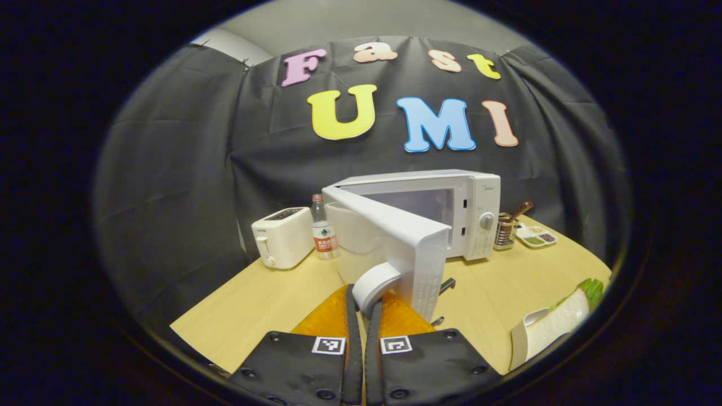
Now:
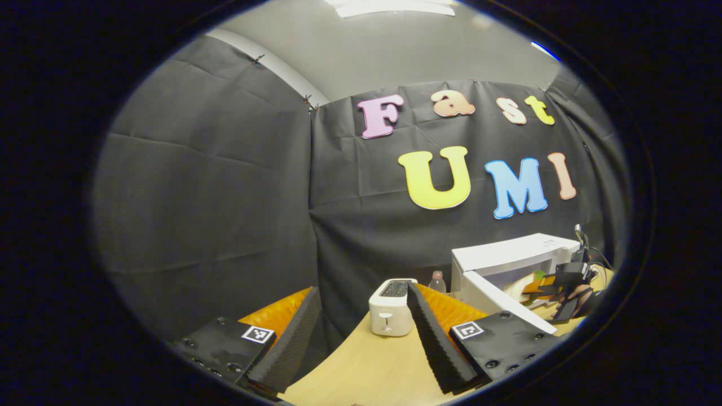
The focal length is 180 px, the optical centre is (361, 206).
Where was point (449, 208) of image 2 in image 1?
[351, 139]
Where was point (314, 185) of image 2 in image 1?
[234, 131]
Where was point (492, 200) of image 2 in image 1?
[403, 133]
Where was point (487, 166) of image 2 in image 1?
[399, 101]
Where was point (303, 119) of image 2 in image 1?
[235, 79]
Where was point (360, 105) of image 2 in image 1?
[286, 60]
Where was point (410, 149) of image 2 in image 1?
[321, 90]
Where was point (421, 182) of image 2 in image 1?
[325, 116]
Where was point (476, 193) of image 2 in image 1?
[384, 126]
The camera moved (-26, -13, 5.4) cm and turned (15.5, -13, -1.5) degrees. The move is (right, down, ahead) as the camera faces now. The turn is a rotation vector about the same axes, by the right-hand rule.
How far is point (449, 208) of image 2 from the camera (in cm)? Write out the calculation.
In image 1: (351, 139)
Lens distortion: too large to triangulate
Depth by eye ≈ 74.3 cm
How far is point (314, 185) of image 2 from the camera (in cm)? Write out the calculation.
In image 1: (234, 131)
Lens distortion: too large to triangulate
Depth by eye ≈ 96.1 cm
